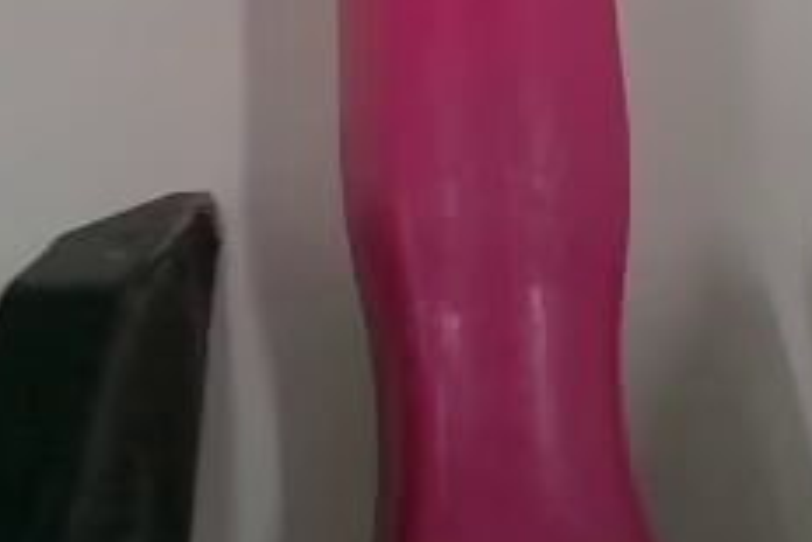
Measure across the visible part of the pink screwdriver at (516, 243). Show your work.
Real size ≈ 1.9 cm
Edges: (352, 252), (628, 238)
Size in the image = √((628 - 352)² + (252 - 238)²) = 276 px
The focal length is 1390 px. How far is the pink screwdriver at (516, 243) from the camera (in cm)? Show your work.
Depth = focal length · real size / size in the image = 1390 · 1.9 / 276 = 9.6 cm
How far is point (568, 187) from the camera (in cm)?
9.1
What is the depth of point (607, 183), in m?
0.093
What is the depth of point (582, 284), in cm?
9.0
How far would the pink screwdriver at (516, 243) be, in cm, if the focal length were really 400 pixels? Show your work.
Depth = focal length · real size / size in the image = 400 · 1.9 / 276 = 2.8 cm
